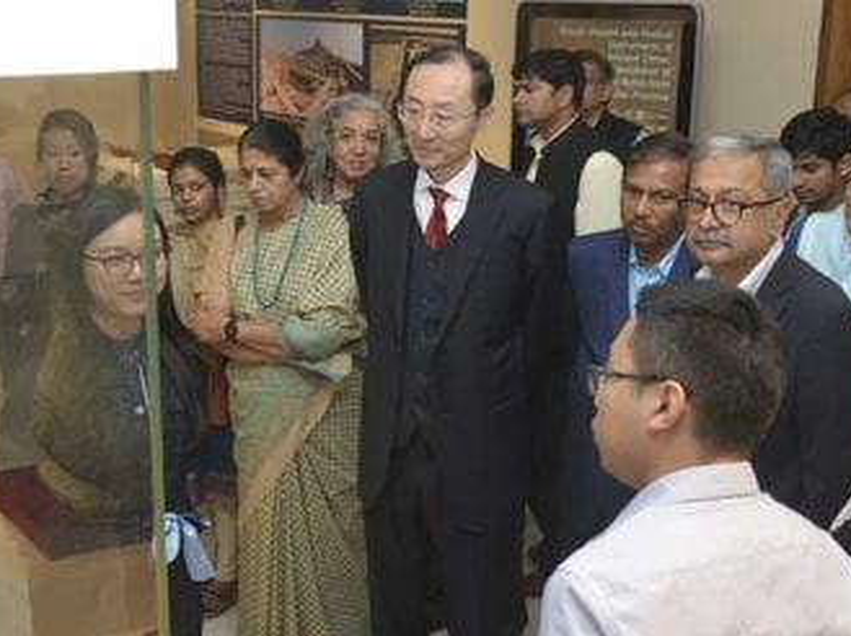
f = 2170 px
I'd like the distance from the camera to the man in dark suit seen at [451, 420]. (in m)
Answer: 4.52 m
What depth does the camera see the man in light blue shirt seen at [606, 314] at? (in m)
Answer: 4.57 m
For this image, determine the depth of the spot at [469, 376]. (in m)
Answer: 4.50 m
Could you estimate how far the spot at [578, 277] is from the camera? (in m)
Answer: 4.64 m
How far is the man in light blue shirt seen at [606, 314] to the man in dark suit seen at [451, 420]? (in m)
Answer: 0.40 m
